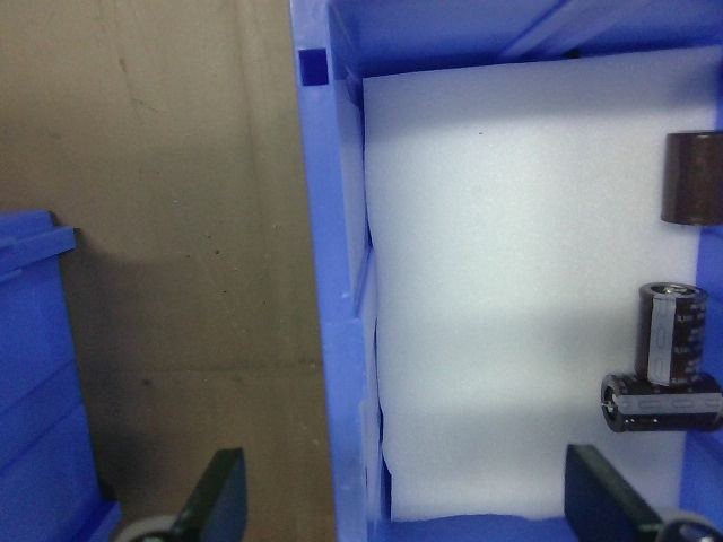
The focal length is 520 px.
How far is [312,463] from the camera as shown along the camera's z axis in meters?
0.337

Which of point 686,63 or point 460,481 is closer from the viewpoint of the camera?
point 686,63

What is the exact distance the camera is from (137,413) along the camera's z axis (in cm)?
33.5

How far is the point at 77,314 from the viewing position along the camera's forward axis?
1.053ft

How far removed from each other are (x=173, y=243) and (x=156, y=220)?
0.016 m

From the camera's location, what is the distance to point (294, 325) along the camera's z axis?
1.032 feet

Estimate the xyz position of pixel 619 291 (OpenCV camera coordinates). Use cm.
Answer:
(13.6, 1.2, 28.0)

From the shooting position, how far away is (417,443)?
0.301 metres

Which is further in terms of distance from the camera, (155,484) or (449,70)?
(155,484)

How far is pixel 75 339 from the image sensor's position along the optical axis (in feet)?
1.066

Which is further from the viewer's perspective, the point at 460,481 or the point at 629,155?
the point at 460,481

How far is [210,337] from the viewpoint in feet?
1.048

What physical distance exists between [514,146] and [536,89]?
0.028 meters

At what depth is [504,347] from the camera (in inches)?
11.30

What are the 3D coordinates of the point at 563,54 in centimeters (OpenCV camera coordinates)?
(9.5, -10.4, 25.0)

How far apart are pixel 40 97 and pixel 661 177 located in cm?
33.5

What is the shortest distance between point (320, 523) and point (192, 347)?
0.146 metres

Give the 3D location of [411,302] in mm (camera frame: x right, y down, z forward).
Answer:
(25, 17, 281)

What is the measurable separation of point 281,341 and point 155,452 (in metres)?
0.118

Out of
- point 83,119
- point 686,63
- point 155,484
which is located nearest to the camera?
point 686,63

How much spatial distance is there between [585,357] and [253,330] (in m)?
0.191

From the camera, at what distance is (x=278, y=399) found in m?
0.327

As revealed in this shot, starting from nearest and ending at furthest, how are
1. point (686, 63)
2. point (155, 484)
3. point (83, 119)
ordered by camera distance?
point (686, 63), point (83, 119), point (155, 484)
